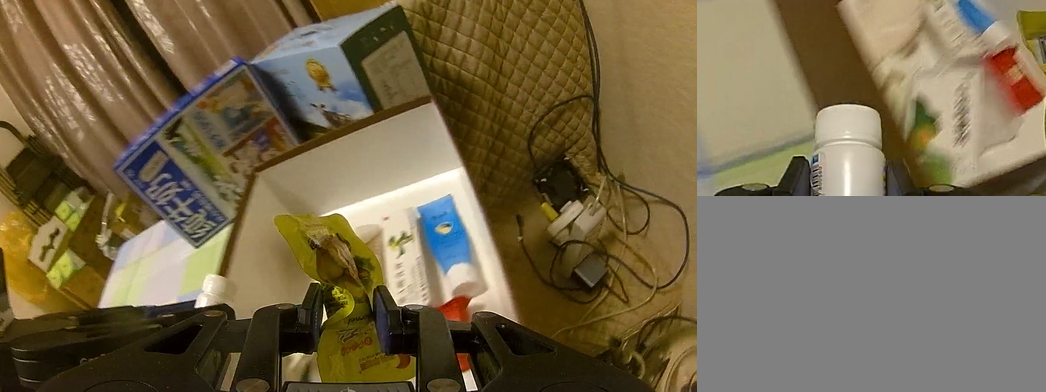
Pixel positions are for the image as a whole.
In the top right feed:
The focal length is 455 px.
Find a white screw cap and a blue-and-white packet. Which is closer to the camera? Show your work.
White screw cap: at (849, 124), depth ≈ 15.8 cm
Blue-and-white packet: at (962, 1), depth ≈ 50.2 cm
Comparison: 15.8 < 50.2
Closer: white screw cap
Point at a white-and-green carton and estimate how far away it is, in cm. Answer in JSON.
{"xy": [941, 110], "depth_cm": 33.3}
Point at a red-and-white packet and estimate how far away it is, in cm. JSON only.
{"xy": [1014, 74], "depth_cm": 41.8}
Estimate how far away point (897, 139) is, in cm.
23.7
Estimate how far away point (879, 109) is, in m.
0.253
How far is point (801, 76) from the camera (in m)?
0.388
